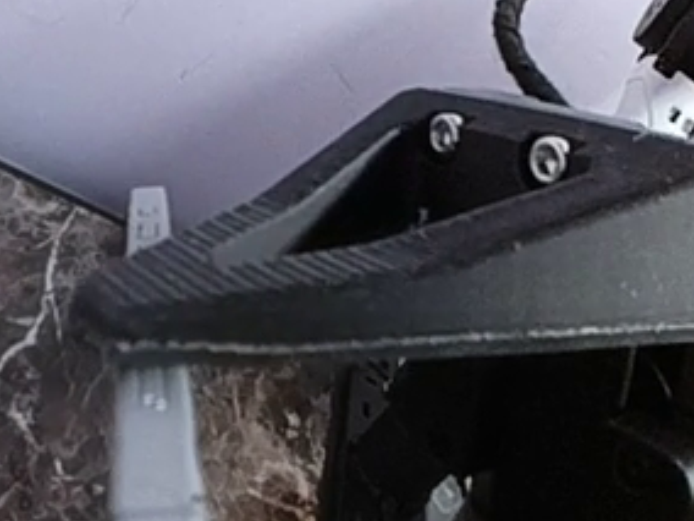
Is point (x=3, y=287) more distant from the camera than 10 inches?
Yes
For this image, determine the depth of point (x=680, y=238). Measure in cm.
9.6 centimetres
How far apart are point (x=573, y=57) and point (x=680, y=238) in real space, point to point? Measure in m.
0.572 metres
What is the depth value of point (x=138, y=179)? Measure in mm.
702 millimetres
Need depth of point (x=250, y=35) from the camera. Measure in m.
0.634 metres
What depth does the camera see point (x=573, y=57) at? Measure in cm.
62.9 centimetres
